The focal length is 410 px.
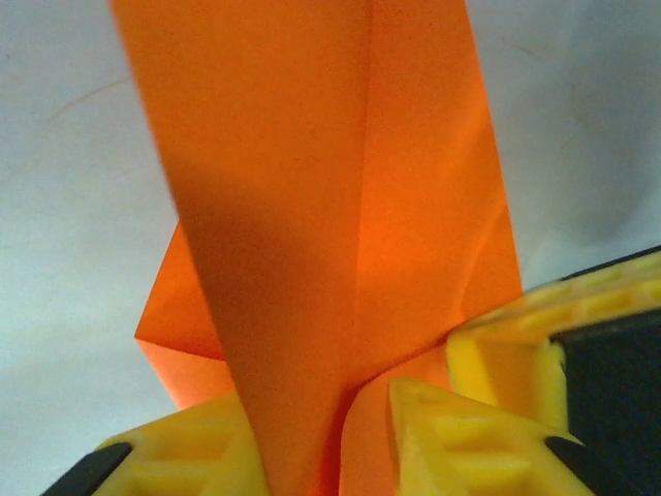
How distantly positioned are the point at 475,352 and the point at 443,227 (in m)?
0.03

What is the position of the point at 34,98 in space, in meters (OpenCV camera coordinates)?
(-0.064, -0.032, 0.087)

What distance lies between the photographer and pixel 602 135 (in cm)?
11.6

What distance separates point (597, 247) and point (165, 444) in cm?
12.8

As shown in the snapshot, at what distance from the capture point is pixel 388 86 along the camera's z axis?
0.10 metres

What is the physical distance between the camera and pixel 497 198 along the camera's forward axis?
11.1 centimetres

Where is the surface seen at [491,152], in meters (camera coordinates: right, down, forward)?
(0.043, -0.025, 0.108)

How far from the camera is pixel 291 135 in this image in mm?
81

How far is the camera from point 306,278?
0.09 m

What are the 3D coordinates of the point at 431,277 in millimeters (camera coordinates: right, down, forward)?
(27, 8, 108)

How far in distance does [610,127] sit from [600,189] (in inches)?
0.70

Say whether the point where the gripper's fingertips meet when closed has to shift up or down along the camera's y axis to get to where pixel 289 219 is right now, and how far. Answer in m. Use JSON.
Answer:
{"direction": "up", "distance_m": 0.040}

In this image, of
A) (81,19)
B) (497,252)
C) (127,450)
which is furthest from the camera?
(497,252)

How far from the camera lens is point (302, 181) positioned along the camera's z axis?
8.4cm

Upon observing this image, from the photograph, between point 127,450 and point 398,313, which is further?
point 398,313

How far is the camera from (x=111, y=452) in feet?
0.20

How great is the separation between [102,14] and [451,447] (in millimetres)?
110

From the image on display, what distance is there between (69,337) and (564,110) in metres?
0.14

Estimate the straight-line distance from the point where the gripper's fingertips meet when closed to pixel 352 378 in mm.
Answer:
12

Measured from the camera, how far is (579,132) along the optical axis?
11.5 cm

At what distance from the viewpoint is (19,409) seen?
0.10 meters

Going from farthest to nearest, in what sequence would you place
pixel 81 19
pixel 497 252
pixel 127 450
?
pixel 497 252, pixel 81 19, pixel 127 450

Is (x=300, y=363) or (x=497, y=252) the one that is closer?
(x=300, y=363)

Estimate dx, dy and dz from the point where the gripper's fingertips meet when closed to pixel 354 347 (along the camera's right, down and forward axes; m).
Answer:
(0.005, -0.009, 0.012)

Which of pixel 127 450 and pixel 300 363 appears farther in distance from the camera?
pixel 300 363

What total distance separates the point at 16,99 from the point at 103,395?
7.2cm

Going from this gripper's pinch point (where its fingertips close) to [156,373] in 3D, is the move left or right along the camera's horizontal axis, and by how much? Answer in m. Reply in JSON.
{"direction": "left", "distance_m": 0.047}
